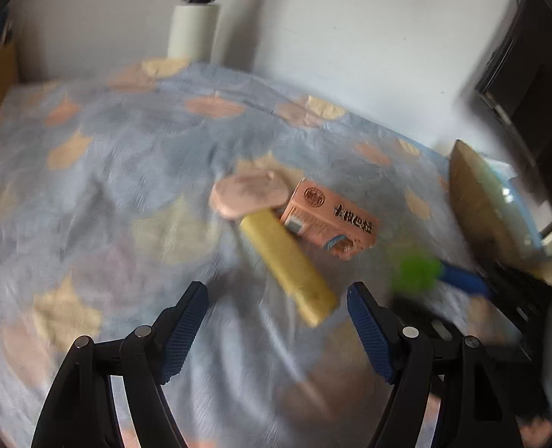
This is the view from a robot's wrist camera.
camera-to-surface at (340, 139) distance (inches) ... 9.8
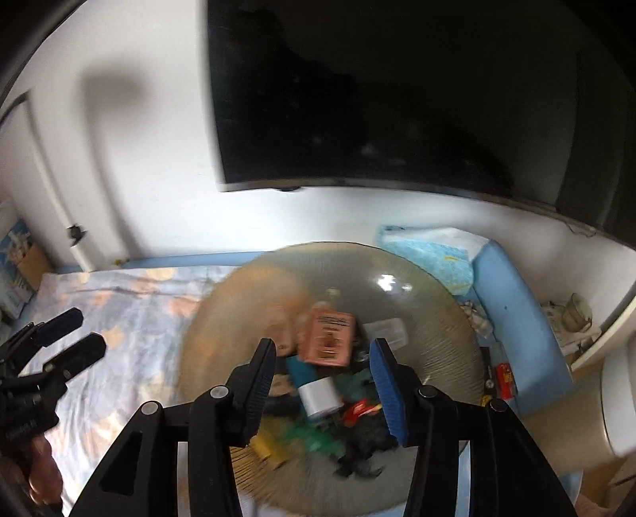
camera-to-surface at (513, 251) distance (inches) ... 14.3
